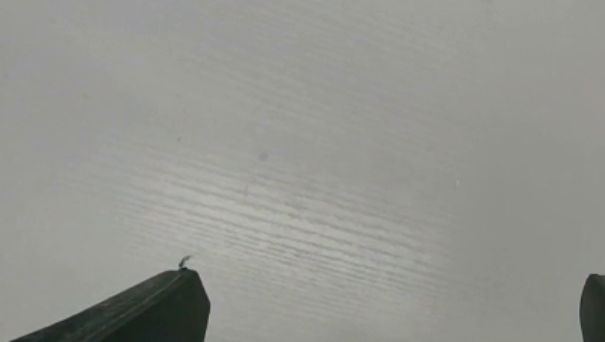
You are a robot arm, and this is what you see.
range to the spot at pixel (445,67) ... 33.5 centimeters
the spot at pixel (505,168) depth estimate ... 32.5 centimeters
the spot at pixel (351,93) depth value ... 33.1 centimeters
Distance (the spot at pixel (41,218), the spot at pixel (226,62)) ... 11.0 centimeters
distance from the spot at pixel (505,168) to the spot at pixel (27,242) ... 22.7 centimeters
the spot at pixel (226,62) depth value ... 33.2 centimeters
